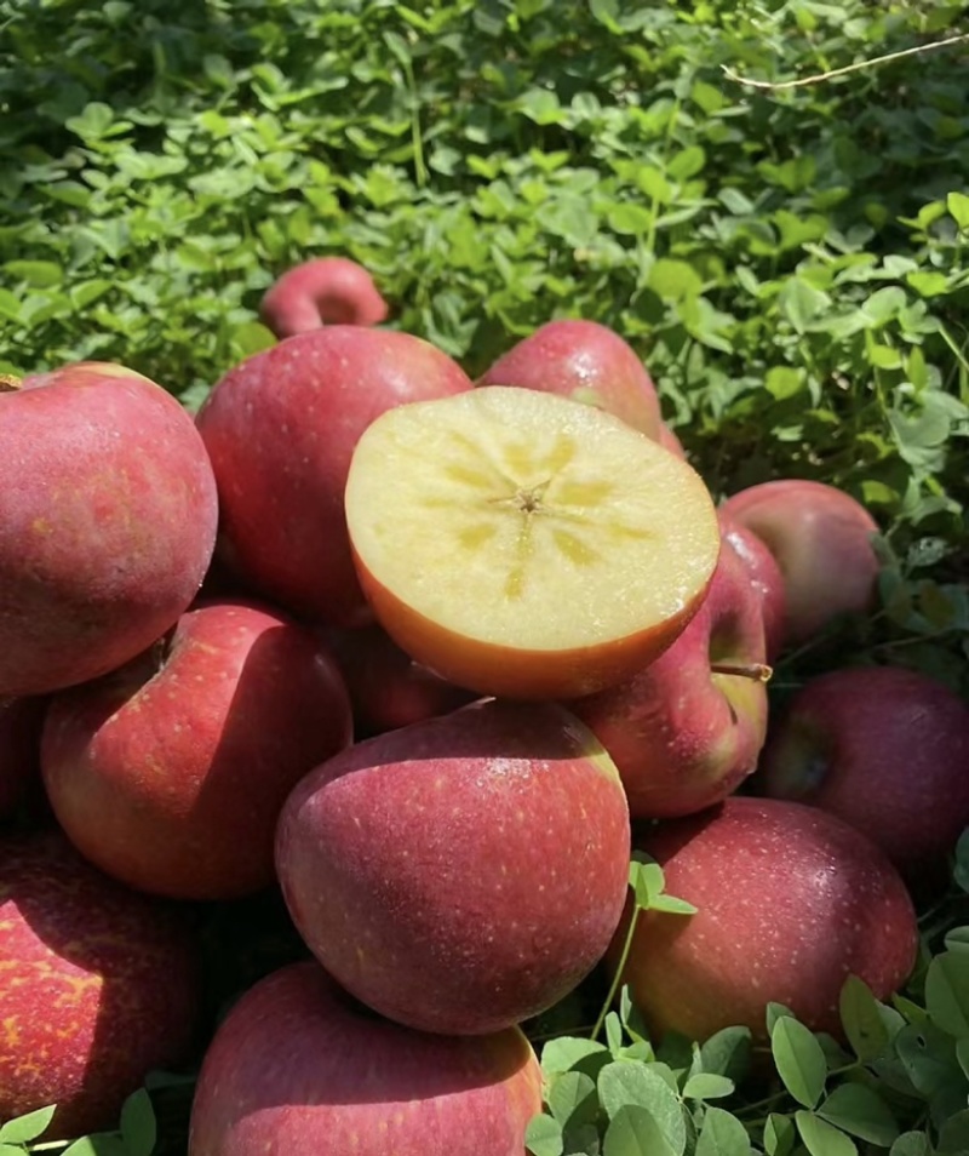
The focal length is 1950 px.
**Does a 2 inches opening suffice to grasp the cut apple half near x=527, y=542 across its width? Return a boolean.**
false

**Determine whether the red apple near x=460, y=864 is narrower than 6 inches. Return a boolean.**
true

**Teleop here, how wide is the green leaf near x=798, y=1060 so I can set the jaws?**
approximately 0.4 inches

